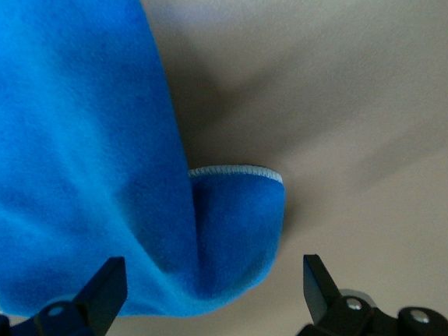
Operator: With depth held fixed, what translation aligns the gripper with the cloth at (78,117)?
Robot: Left 0.062 m, up 0.077 m.
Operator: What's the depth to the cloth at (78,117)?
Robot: Approx. 0.138 m.
